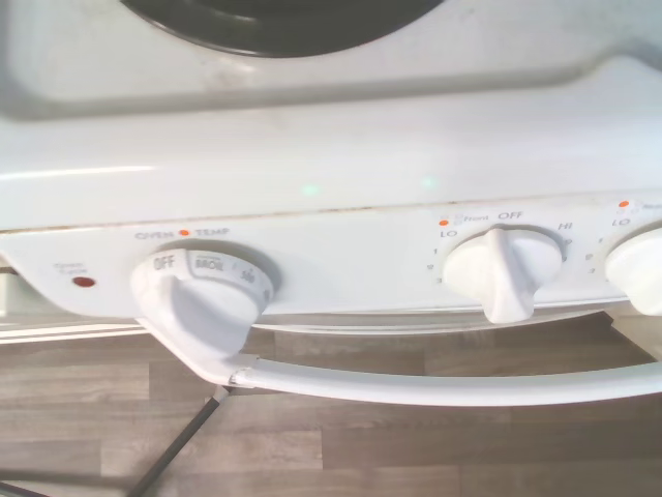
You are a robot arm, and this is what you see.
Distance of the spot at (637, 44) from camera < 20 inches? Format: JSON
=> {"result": true}
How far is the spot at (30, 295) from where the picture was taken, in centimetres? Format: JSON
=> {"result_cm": 29.7}
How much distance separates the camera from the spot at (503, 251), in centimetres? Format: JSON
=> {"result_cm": 24.8}
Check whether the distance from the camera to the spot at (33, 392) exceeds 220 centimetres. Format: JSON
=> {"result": false}
